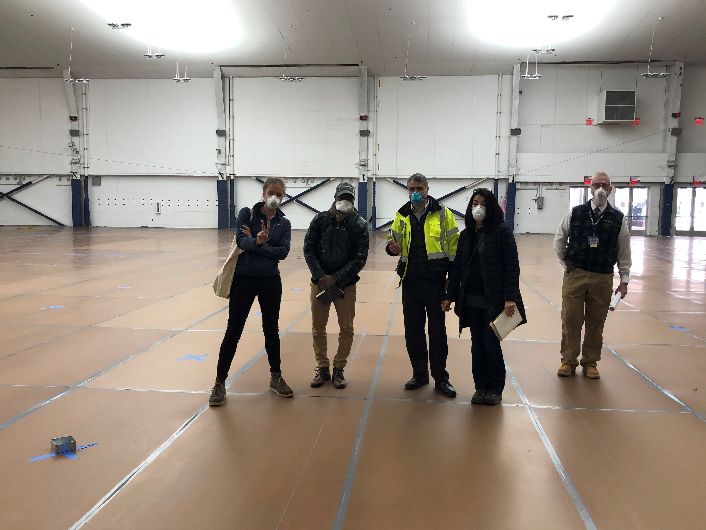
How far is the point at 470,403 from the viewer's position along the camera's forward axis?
428cm

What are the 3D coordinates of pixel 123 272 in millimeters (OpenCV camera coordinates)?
(-5260, 160, 11606)

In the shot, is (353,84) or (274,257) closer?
(274,257)

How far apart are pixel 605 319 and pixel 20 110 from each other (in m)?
32.3

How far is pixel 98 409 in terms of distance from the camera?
4133mm

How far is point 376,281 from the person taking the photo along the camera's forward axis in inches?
428

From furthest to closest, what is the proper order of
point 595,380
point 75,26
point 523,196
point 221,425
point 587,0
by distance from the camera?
point 523,196 > point 75,26 > point 587,0 > point 595,380 > point 221,425

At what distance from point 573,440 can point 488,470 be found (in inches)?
33.2

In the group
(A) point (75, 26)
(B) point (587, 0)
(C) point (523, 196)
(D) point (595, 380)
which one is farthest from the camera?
(C) point (523, 196)

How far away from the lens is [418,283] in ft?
14.6

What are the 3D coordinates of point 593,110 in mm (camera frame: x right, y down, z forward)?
(12097, -7771, 24732)

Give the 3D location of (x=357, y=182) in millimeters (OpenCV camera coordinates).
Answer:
(274, -4455, 26898)

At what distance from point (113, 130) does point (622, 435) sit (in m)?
29.8

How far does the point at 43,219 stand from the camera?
28.8 metres

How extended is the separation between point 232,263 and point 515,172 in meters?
23.9

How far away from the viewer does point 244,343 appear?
6102 millimetres

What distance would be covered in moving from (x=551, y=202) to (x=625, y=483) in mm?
25067

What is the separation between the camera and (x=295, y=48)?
23.4 meters

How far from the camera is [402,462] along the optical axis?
328 centimetres

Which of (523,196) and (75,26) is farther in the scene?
(523,196)

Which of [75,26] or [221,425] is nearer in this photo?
[221,425]

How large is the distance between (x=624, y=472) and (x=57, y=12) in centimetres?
2434

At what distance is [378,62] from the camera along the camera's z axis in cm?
2454
